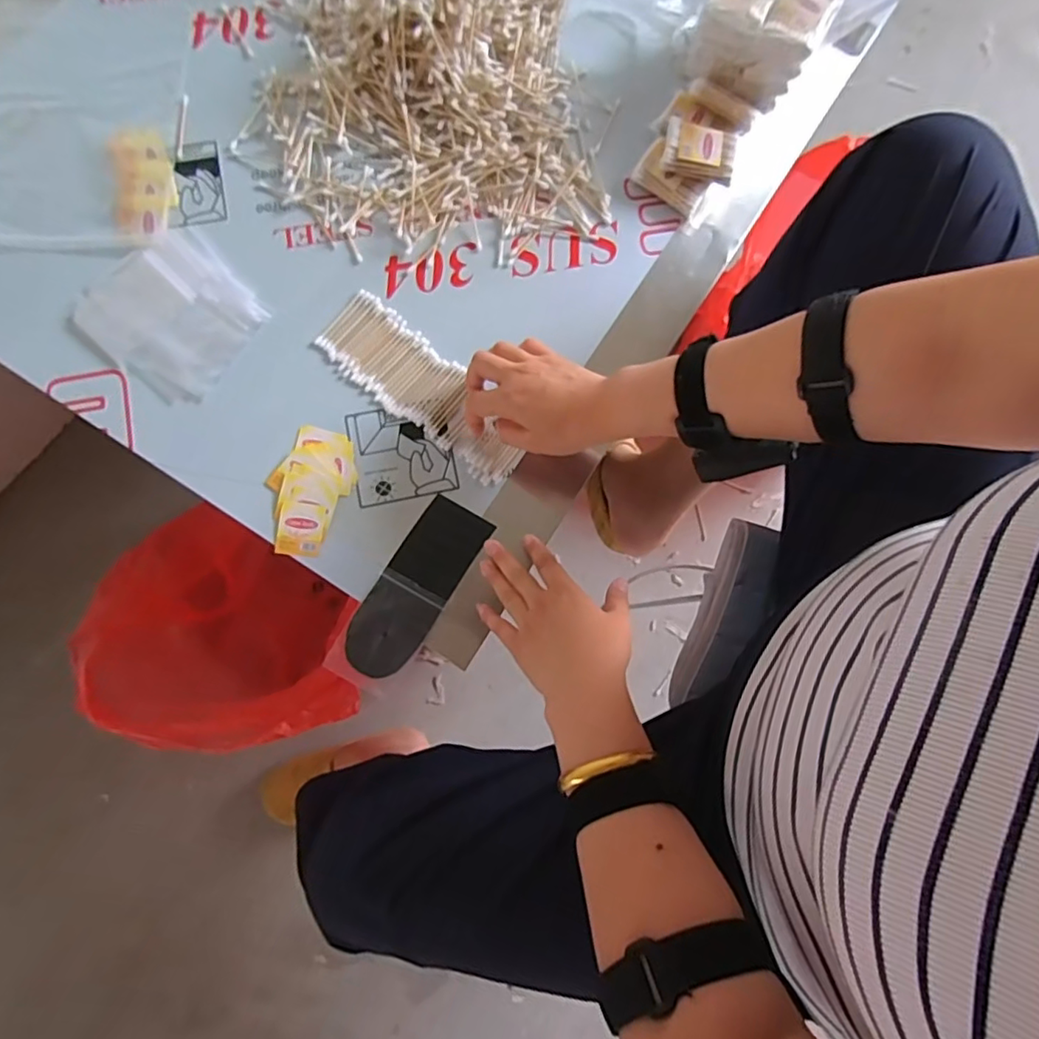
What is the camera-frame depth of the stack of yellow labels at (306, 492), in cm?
52.5
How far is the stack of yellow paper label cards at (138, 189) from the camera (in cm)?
56.6
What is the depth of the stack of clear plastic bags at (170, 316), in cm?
54.3
